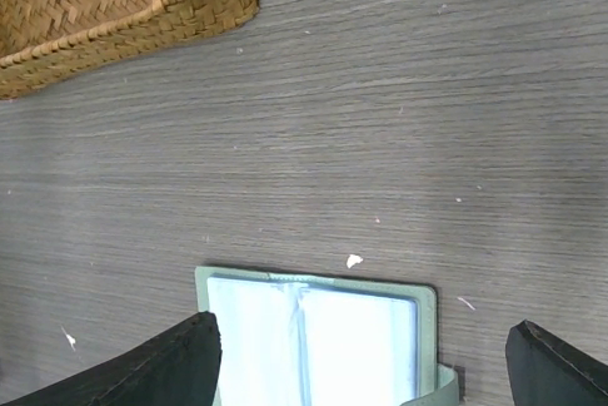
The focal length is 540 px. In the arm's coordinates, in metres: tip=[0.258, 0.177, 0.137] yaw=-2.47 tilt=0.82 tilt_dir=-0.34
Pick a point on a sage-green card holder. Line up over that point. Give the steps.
Sage-green card holder: pixel (335, 379)
Spot straight below the gripper: (496, 252)
Error right in the image ≈ -0.084 m
Error up in the image ≈ -0.079 m
Image right, in the arm's axes = (cos(yaw), sin(yaw)) = (cos(-2.47), sin(-2.47)) = (-0.783, -0.622)
Image up, in the arm's axes = (-sin(yaw), cos(yaw)) = (0.622, -0.783)
Move = error right × image right + error up × image up = -0.084 × (-0.783, -0.622) + (-0.079) × (0.622, -0.783) = (0.017, 0.114) m
Goal = tip + move = (0.258, 0.177) + (0.017, 0.114) = (0.275, 0.291) m
Distance to move = √(0.017² + 0.114²) = 0.115 m
Already lined up (within 0.02 m)? 0.115 ≥ 0.02, so no
